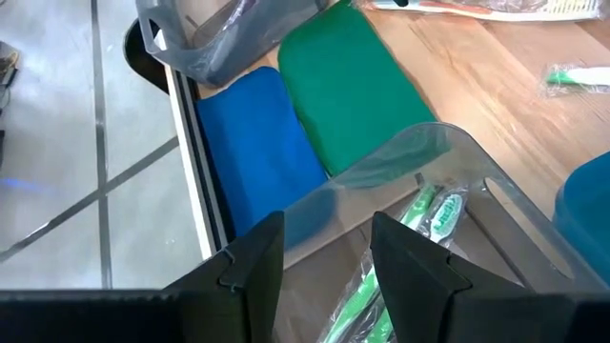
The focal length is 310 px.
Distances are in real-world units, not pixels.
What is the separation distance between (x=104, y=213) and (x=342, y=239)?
1.971 metres

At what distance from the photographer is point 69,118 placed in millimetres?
2347

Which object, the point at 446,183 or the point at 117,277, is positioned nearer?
the point at 446,183

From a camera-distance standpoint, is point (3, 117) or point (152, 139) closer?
point (152, 139)

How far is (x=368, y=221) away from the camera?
247mm

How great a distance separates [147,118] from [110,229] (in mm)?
692

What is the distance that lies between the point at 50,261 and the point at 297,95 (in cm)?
228.5

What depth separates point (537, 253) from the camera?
0.642ft

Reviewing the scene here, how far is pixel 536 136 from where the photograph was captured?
217mm

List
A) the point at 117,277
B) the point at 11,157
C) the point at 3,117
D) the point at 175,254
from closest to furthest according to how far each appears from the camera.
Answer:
the point at 175,254 → the point at 117,277 → the point at 11,157 → the point at 3,117

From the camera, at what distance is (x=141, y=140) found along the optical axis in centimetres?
186.2

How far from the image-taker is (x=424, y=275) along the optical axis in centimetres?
6.9

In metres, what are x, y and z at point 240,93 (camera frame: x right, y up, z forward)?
(-0.075, 0.091, 0.348)

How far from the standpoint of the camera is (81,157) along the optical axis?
6.890 feet

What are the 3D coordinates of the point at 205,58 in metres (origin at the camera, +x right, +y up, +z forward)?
(-0.112, 0.127, 0.336)

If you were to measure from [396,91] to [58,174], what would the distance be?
103.58 inches

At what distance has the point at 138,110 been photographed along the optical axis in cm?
197.9

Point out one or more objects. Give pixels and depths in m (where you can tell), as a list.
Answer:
- clear bin [448, 143]
- green toothbrush [446, 216]: 0.208 m
